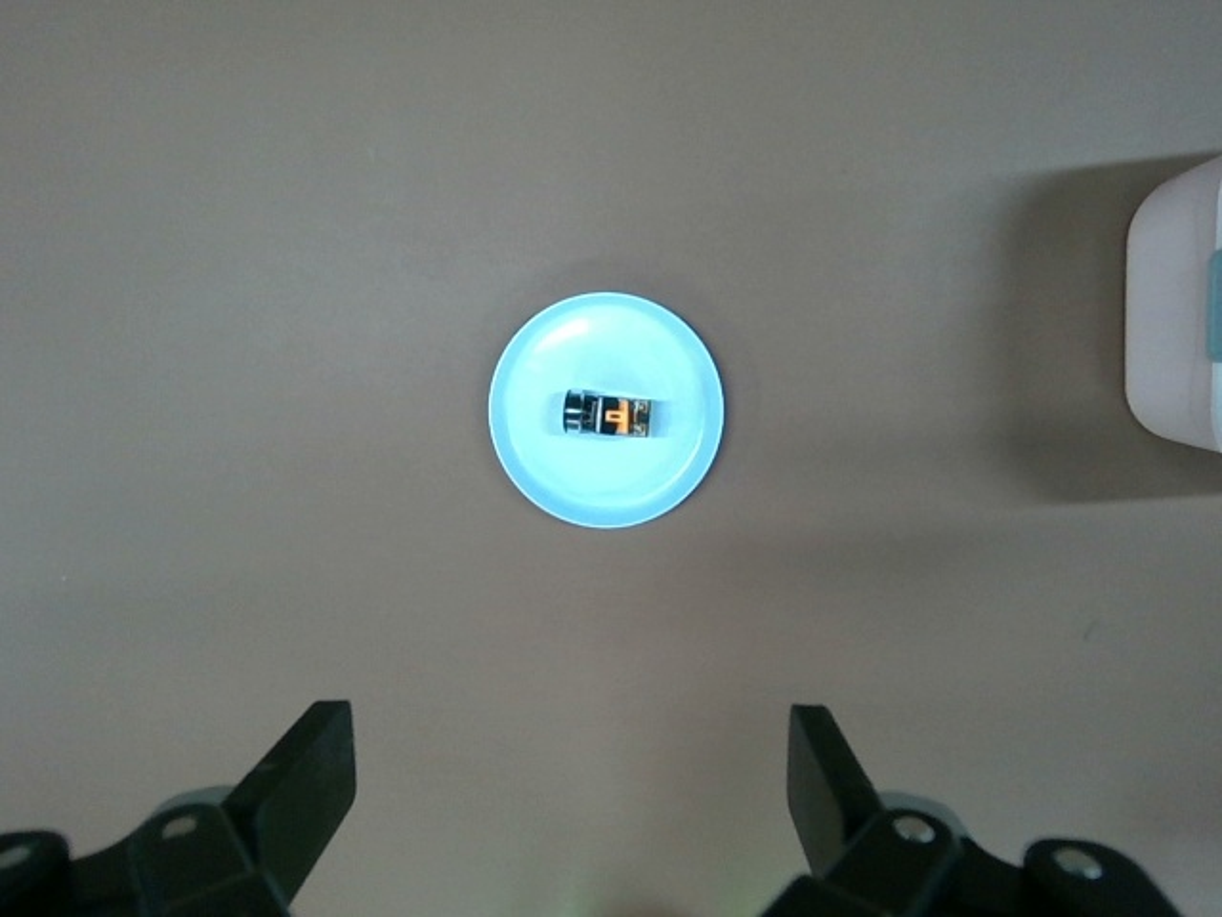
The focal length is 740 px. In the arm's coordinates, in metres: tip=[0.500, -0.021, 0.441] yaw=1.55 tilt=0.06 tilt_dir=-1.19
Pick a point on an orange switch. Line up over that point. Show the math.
Orange switch: at (611, 415)
Going straight down, the gripper lands at: (637, 481)
Gap right in the image ≈ -0.017 m
Gap up in the image ≈ 0.056 m
Image right, in the arm's axes = (cos(yaw), sin(yaw)) = (cos(1.55), sin(1.55)) = (0.021, 1.000)
Image up, in the arm's axes = (-sin(yaw), cos(yaw)) = (-1.000, 0.021)
Move = gap right × image right + gap up × image up = -0.017 × (0.021, 1.000) + 0.056 × (-1.000, 0.021) = (-0.056, -0.016) m
New position = tip + move = (0.500, -0.021) + (-0.056, -0.016) = (0.444, -0.037) m
Distance to move = √((-0.056)² + (-0.016)²) = 0.058 m
Lined up to begin with (within 0.02 m)? 0.058 ≥ 0.02, so no
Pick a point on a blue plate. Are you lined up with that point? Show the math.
Blue plate: at (610, 488)
Going straight down, the gripper lands at: (637, 481)
Gap right in the image ≈ -0.022 m
Gap up in the image ≈ -0.005 m
Image right, in the arm's axes = (cos(yaw), sin(yaw)) = (cos(1.55), sin(1.55)) = (0.021, 1.000)
Image up, in the arm's axes = (-sin(yaw), cos(yaw)) = (-1.000, 0.021)
Move = gap right × image right + gap up × image up = -0.022 × (0.021, 1.000) + (-0.005) × (-1.000, 0.021) = (0.005, -0.022) m
New position = tip + move = (0.500, -0.021) + (0.005, -0.022) = (0.505, -0.043) m
Distance to move = √(0.005² + (-0.022)²) = 0.023 m
Lined up (within 0.02 m)? 0.023 ≥ 0.02, so no
